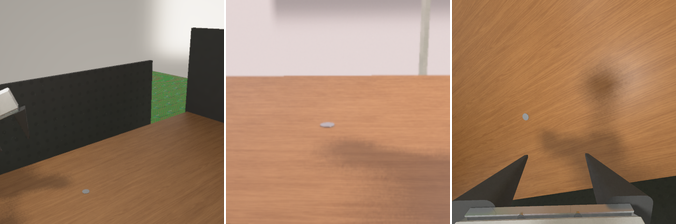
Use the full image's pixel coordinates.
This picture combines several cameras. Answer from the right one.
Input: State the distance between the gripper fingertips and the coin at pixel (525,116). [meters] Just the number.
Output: 0.238
